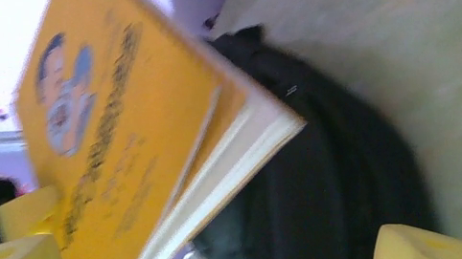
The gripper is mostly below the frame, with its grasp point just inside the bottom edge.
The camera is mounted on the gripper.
Looking down the gripper's axis, the fingertips are behind the backpack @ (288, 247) by 5.5 in.
To be in line with the yellow book @ (146, 130), the fingertips should slide 1.1 in left.
The horizontal offset in the image from the tool tip to the backpack is 2.3 in right.
The yellow book @ (146, 130) lies ahead of the gripper tips, along the gripper axis, by 2.8 in.
